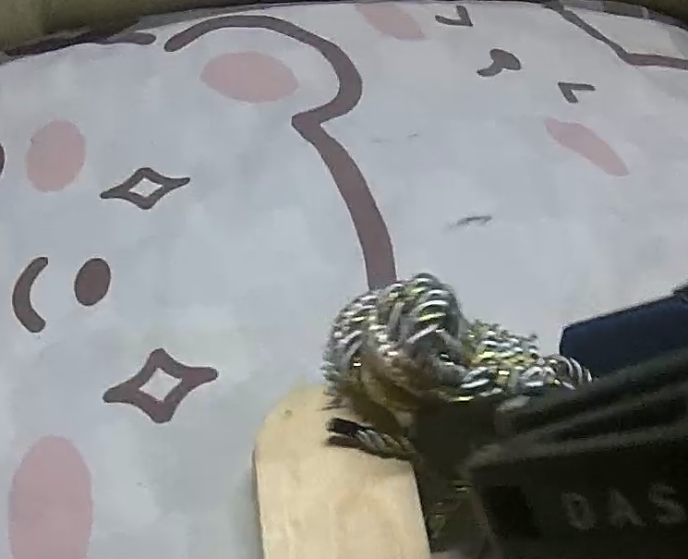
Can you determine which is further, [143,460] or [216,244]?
[216,244]

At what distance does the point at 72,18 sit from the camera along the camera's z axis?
36.6 centimetres

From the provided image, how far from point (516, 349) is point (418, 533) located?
56 mm

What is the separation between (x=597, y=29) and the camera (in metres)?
0.431

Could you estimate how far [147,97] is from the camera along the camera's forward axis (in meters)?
0.326

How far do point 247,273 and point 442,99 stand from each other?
0.156m

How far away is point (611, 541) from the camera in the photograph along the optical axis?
90mm

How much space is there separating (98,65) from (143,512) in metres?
0.250

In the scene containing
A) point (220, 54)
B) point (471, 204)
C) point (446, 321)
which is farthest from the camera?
point (220, 54)

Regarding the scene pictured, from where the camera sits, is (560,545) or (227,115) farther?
(227,115)

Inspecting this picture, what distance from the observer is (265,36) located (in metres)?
0.367

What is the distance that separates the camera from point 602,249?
290 millimetres

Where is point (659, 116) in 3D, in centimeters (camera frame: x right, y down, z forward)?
(18.9, -10.5, 37.8)

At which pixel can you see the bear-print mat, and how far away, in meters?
(156, 279), 0.252 meters

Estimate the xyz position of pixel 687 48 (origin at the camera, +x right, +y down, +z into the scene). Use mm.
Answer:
(256, -183, 451)

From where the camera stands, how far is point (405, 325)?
0.569ft

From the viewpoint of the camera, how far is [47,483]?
0.194 metres

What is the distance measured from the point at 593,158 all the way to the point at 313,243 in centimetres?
16.2
